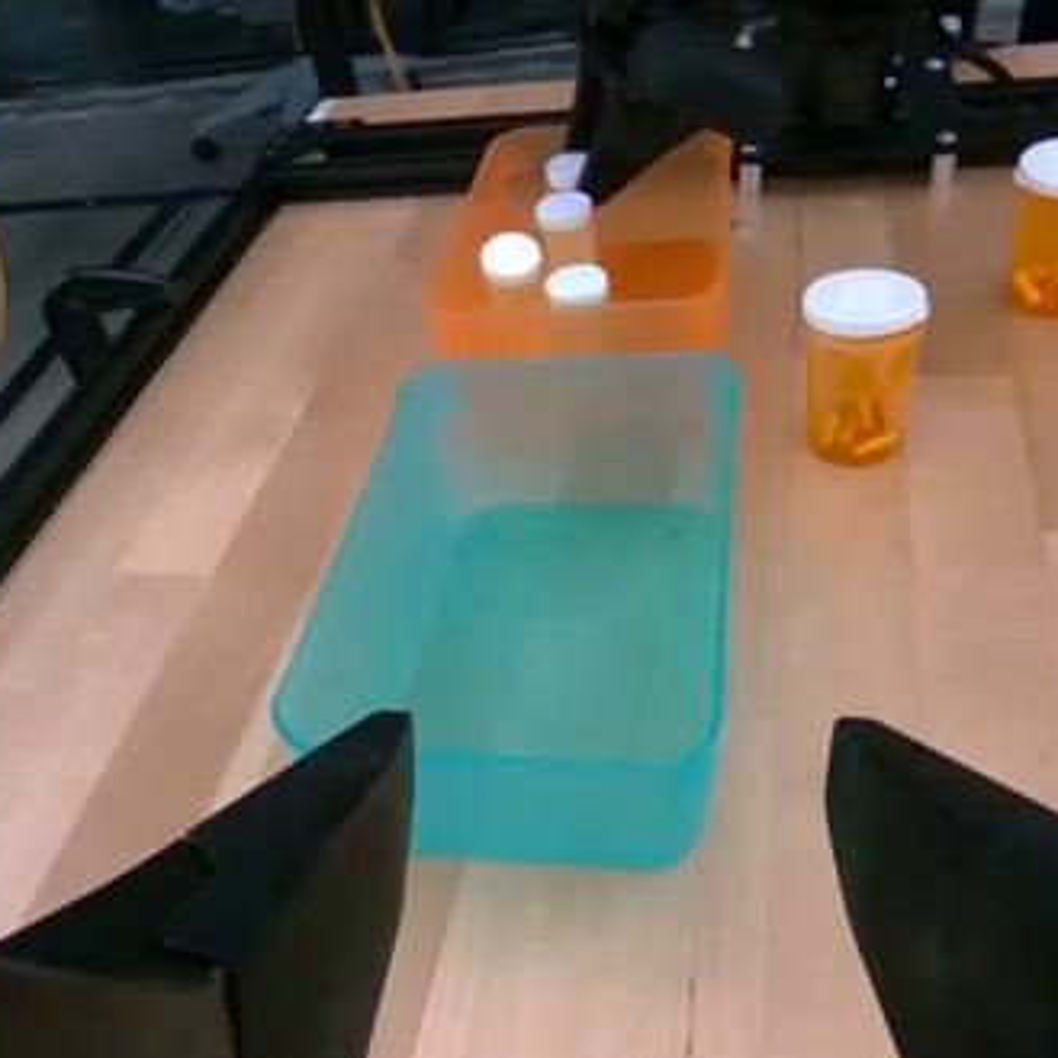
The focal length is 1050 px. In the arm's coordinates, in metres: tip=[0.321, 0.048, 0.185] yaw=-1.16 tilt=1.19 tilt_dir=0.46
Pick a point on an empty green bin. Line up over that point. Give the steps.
Empty green bin: at (541, 628)
Where the gripper would land: below the picture
Offset right in the picture ≈ -0.032 m
Offset up in the picture ≈ 0.212 m
Picture right, in the arm's axes = (cos(yaw), sin(yaw)) = (cos(-1.16), sin(-1.16)) = (0.399, -0.917)
Picture up, in the arm's axes = (-sin(yaw), cos(yaw)) = (0.917, 0.399)
Move = offset right × picture right + offset up × picture up = -0.032 × (0.399, -0.917) + 0.212 × (0.917, 0.399) = (0.182, 0.114) m
New position = tip + move = (0.321, 0.048) + (0.182, 0.114) = (0.503, 0.162) m
Distance to move = √(0.182² + 0.114²) = 0.215 m
Lined up before the move (within 0.02 m)? 0.215 ≥ 0.02, so no
